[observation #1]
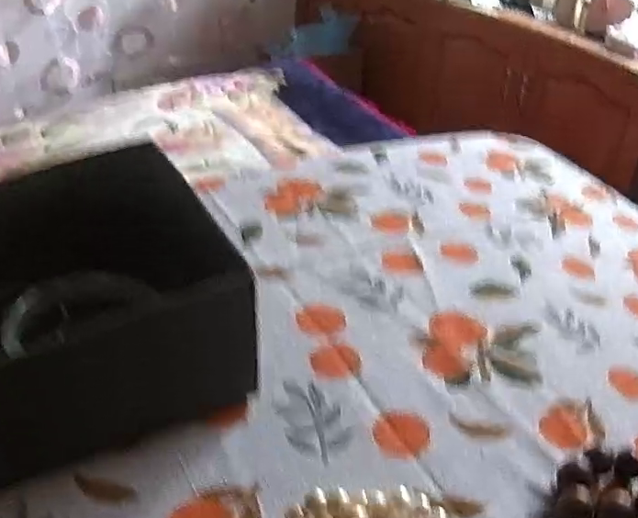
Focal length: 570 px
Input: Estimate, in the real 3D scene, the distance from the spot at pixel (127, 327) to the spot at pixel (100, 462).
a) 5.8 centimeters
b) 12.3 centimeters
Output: a)
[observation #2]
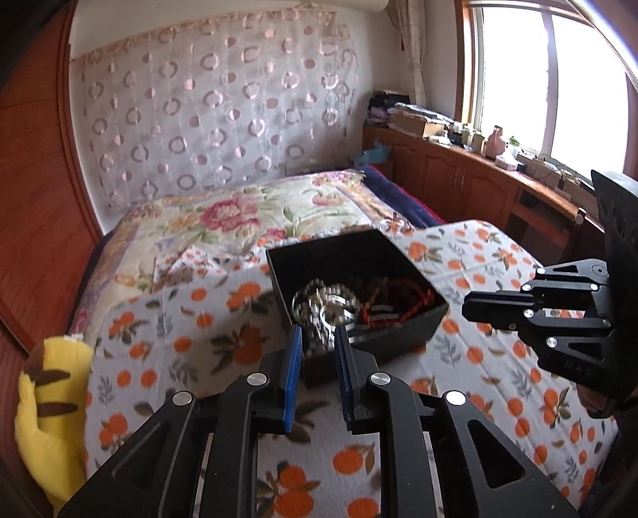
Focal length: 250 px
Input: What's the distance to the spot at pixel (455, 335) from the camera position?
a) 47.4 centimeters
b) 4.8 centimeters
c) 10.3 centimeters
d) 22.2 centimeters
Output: d)
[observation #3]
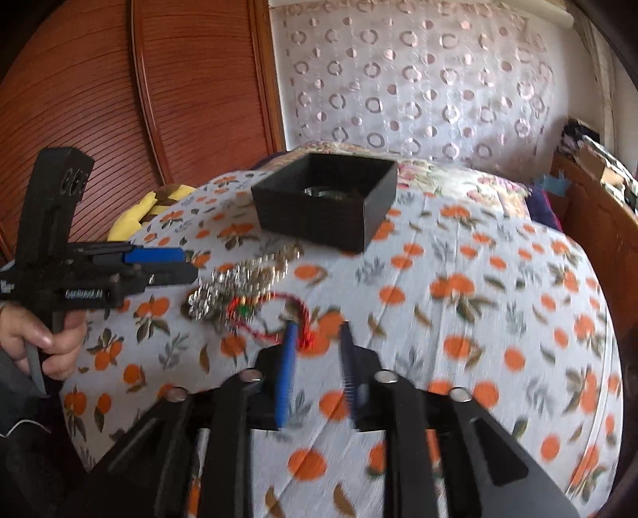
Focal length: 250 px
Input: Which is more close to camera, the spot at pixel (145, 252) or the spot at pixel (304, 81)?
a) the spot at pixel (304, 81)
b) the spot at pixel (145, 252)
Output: b)
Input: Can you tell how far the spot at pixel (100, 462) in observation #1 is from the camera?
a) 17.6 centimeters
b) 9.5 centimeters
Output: a)
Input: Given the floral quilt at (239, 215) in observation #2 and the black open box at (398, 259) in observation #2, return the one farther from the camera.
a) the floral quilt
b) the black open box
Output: a)
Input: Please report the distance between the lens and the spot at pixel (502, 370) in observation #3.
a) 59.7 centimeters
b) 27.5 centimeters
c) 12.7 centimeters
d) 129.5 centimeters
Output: c)
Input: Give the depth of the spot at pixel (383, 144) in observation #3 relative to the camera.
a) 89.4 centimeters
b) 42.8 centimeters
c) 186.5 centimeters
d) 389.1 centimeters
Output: c)
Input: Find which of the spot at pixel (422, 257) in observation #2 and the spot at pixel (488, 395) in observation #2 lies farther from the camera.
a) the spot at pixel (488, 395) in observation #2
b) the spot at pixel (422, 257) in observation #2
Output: b)
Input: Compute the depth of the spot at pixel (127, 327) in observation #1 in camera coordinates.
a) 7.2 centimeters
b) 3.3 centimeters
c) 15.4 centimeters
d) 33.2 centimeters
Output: c)
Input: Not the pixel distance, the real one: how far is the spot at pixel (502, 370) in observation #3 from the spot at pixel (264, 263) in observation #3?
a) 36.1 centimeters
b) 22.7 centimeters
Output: b)
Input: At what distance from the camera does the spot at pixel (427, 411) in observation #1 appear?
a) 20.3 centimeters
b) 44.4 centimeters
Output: a)
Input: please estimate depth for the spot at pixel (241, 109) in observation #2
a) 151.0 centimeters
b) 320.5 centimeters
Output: a)
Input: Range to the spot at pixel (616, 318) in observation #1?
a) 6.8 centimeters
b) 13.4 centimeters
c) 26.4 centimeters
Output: c)
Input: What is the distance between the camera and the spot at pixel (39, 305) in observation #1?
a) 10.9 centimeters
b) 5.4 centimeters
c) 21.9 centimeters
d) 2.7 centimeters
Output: c)
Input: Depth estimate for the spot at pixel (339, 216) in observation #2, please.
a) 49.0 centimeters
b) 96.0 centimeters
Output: b)
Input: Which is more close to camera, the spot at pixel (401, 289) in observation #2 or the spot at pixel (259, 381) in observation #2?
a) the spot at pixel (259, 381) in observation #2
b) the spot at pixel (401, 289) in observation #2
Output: a)
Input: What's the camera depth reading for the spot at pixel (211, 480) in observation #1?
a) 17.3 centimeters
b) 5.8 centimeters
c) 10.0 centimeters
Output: a)
